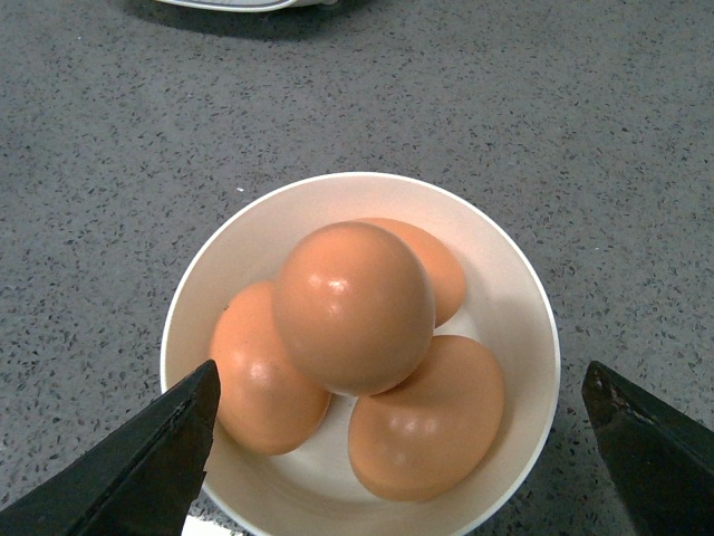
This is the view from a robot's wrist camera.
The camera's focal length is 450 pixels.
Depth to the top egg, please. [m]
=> 0.100 m.
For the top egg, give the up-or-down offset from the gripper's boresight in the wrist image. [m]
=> Up: 0.013 m.
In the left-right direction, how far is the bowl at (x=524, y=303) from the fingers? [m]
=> Right: 0.045 m.
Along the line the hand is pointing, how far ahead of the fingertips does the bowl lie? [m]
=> 0.041 m.
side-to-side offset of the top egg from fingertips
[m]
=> Left: 0.008 m.
